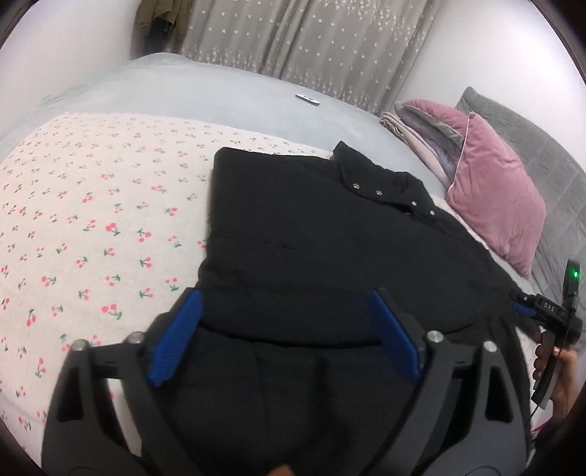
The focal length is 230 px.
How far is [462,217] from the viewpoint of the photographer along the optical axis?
1.730 feet

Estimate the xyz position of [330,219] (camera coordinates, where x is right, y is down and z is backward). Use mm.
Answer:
(52, -18, -248)

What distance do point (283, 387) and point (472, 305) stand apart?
0.991ft

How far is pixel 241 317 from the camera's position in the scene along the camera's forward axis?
14.4 centimetres

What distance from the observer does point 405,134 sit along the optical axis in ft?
2.850

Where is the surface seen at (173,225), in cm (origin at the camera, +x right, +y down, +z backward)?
(-10.0, -0.9, -18.4)

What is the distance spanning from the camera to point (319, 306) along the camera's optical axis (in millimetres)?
170

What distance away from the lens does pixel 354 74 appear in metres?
1.538

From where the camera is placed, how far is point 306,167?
0.311 meters

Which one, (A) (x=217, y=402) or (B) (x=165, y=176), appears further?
(B) (x=165, y=176)

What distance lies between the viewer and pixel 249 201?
0.729ft

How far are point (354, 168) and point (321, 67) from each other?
1.771m

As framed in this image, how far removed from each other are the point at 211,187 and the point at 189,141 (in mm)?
116

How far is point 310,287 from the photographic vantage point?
0.180 m

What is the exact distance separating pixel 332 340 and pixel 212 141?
0.307 meters

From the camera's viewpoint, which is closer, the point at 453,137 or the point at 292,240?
the point at 292,240

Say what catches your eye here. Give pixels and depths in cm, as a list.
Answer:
- black jacket (329,234): 23.2 cm

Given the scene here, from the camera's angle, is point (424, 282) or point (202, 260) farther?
point (424, 282)
